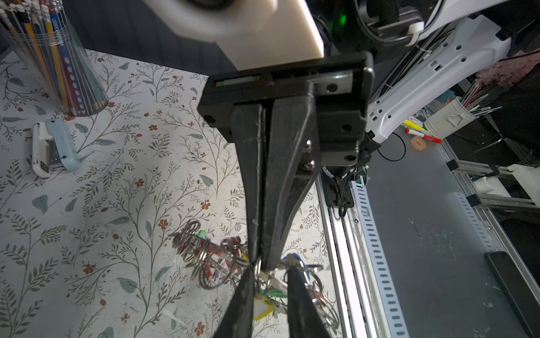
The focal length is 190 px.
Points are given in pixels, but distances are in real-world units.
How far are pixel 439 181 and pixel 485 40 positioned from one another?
0.453 meters

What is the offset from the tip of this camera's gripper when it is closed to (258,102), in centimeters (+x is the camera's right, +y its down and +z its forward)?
(-0.6, -8.6, 1.4)

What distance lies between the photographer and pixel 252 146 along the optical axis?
0.102 metres

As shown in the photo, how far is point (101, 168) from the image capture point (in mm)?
350

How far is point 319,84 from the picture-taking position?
0.339 feet

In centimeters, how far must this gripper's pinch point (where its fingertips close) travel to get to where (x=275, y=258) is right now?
1.0

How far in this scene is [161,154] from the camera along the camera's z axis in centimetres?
39.4

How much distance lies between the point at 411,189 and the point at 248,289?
622mm

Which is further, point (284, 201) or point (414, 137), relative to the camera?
point (414, 137)

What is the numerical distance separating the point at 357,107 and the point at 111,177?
419 mm

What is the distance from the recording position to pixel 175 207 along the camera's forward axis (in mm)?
352

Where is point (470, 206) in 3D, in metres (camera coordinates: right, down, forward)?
(0.605, 0.105, 0.572)

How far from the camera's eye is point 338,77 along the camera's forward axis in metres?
0.099

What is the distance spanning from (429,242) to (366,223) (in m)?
0.178

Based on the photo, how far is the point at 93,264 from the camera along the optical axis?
0.281m

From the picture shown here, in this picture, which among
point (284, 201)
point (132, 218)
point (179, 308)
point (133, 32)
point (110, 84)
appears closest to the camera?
point (284, 201)

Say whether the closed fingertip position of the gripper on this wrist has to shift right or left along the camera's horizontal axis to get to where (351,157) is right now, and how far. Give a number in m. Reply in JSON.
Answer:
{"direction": "right", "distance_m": 0.059}

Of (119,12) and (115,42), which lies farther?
(115,42)

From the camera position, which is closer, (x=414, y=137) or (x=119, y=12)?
(x=119, y=12)

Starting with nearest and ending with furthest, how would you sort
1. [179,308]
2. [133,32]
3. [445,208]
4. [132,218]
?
[179,308] → [132,218] → [133,32] → [445,208]

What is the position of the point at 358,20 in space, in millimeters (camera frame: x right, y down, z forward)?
(71, -111, 152)

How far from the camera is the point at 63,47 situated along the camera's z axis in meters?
0.304

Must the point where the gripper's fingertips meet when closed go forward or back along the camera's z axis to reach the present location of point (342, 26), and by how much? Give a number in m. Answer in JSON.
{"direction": "forward", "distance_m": 0.067}

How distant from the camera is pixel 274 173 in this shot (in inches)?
3.84

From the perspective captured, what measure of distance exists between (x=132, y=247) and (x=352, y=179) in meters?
0.489

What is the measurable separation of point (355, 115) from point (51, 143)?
1.579 ft

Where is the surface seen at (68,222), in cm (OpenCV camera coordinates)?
(-31.8, 7.8, 29.8)
